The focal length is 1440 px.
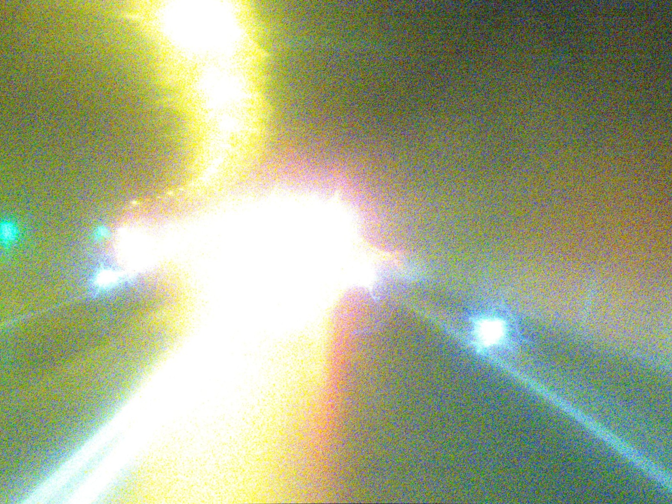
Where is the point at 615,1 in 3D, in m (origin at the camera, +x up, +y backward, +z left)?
(2.90, -16.75, -3.27)

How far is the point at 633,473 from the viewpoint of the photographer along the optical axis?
949cm

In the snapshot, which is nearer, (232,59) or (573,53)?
(573,53)

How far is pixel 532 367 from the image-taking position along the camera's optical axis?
14.8m

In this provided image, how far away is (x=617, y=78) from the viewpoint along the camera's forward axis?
17.7m

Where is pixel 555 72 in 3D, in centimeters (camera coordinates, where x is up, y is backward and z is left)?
(252, -2027, -309)

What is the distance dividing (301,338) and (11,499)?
74.0ft

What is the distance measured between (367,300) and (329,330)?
1.01m

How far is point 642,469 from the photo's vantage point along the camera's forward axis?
9230mm

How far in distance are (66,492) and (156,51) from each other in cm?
2099

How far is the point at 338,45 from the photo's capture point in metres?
28.4

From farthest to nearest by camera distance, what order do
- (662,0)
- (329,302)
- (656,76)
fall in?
(329,302)
(656,76)
(662,0)

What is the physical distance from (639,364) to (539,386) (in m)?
1.49

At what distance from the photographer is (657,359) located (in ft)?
49.5

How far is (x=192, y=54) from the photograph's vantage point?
1133 inches

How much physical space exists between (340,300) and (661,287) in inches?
603

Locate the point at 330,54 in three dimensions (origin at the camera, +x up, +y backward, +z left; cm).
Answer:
(388, -2850, 10)

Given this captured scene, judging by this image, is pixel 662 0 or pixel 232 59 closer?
pixel 662 0

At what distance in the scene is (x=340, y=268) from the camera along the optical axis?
3039 centimetres

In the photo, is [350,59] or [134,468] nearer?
[134,468]

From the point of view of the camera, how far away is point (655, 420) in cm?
1047

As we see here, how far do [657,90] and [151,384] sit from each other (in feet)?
20.9

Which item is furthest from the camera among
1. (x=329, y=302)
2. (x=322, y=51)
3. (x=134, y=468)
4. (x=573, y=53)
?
(x=329, y=302)
